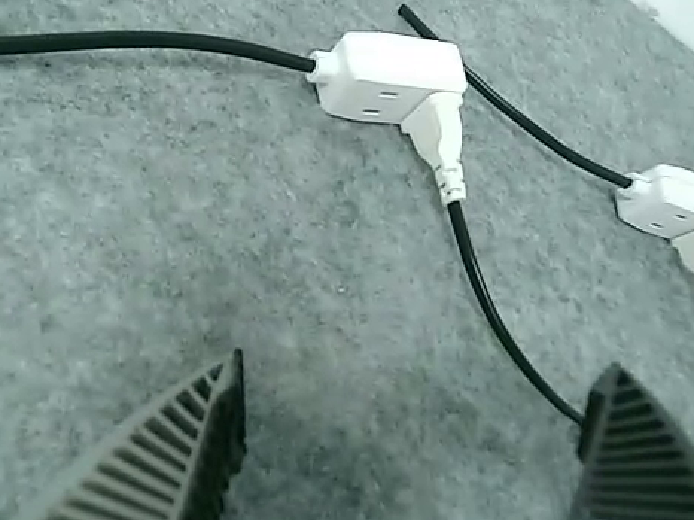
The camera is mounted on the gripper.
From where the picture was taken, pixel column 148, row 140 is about 181 millimeters away.
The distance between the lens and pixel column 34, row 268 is 157 millimeters.
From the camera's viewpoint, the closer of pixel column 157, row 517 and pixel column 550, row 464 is pixel column 157, row 517.
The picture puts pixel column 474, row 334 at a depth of 219 millimeters.
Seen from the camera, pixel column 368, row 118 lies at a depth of 224 millimeters.
